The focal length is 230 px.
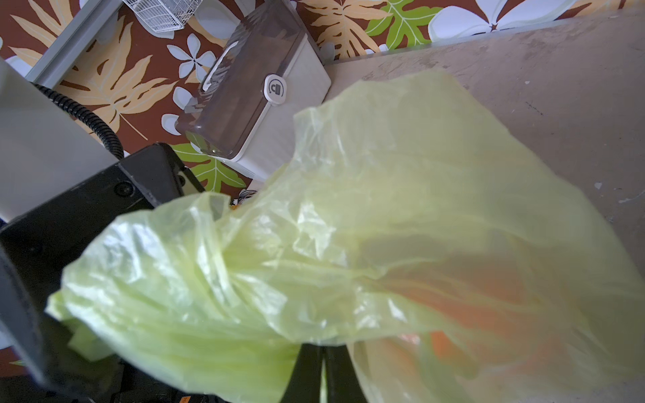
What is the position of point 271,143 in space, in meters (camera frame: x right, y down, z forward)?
(-0.110, -0.120, 0.503)

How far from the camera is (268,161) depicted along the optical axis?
50.9 cm

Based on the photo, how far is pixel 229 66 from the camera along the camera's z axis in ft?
1.43

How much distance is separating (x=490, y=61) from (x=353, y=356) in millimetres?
468

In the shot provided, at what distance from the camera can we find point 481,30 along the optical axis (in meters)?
0.42

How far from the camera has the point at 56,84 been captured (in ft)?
1.28

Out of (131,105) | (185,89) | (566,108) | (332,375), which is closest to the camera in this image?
(332,375)

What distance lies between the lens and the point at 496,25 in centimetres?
40.5

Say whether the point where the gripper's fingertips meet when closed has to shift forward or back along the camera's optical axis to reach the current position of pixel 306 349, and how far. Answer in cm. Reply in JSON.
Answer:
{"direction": "back", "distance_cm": 2.2}

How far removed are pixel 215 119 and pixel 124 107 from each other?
23.2 cm

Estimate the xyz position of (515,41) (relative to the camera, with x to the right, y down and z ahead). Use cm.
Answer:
(30.7, -23.5, 35.7)

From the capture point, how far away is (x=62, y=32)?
37.8 cm

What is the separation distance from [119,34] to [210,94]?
0.22 meters

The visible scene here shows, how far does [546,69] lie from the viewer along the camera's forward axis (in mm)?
313

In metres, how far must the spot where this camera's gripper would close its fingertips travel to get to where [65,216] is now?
0.12

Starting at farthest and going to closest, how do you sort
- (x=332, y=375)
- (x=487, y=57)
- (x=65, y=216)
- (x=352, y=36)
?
(x=352, y=36), (x=487, y=57), (x=65, y=216), (x=332, y=375)

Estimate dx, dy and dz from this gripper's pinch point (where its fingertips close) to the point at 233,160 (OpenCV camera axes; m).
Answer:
(-0.178, -0.128, 0.364)

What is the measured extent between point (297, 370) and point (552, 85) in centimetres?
43.5

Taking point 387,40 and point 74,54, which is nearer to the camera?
point 74,54

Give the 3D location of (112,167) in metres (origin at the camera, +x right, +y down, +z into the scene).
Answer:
(-0.102, -0.015, 0.110)

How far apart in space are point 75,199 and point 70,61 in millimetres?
488

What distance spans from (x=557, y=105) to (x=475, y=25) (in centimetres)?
23.8

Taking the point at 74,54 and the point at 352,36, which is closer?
the point at 74,54

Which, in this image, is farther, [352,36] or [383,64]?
[352,36]

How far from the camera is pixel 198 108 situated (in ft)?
1.45

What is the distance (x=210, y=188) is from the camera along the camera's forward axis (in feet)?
2.10

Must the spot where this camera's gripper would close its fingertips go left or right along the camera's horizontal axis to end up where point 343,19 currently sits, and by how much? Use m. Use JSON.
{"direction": "right", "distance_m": 0.057}
